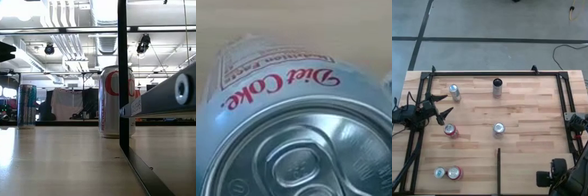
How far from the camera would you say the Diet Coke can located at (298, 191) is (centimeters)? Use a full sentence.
The range from the camera to the Diet Coke can located at (298, 191) is 8.3cm.
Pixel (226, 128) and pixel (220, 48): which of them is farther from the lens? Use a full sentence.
Checking pixel (226, 128) against pixel (220, 48), the farther from the camera turns out to be pixel (220, 48).
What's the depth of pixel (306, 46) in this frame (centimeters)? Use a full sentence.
The distance between the lens and pixel (306, 46) is 20.2cm.
